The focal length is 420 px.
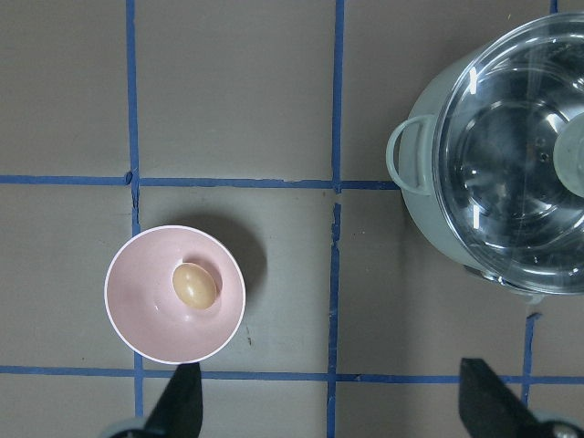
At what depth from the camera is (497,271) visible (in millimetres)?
379

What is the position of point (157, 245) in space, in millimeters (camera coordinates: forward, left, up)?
(481, 156, -29)

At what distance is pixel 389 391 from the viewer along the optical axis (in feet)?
1.722

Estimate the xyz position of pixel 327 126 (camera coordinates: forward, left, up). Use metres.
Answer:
(0.495, -0.038, 0.110)

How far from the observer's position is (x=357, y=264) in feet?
1.674

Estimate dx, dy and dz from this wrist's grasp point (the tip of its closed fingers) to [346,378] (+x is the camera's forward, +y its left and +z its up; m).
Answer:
(0.364, -0.052, -0.138)

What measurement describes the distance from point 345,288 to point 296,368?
0.117 metres

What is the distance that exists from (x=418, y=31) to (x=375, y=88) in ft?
0.262

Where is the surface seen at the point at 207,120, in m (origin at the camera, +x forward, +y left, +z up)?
(0.496, 0.102, 0.117)

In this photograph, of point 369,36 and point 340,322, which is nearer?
point 369,36

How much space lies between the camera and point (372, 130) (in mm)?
494

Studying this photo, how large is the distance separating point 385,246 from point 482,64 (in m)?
0.226

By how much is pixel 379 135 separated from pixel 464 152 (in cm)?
10.0

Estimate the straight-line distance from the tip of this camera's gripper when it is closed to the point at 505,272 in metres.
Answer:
0.286

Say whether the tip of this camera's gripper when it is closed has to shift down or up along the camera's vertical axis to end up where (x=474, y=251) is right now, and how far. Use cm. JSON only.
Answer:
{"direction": "up", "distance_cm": 3.0}

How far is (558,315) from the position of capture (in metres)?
0.513

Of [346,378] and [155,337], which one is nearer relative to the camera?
[155,337]

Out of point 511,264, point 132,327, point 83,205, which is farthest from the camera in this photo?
point 83,205

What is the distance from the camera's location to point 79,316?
0.521 meters

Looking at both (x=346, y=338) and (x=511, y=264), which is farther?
(x=346, y=338)

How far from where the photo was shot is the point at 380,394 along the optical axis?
0.525m

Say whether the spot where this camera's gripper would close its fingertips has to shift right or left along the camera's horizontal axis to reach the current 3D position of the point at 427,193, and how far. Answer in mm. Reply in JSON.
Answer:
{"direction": "right", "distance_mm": 105}

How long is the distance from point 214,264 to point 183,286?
0.045 m

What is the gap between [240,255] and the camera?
0.512m

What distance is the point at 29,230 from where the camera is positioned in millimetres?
511

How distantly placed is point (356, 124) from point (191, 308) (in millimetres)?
294

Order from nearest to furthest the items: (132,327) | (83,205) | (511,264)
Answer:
(511,264) < (132,327) < (83,205)
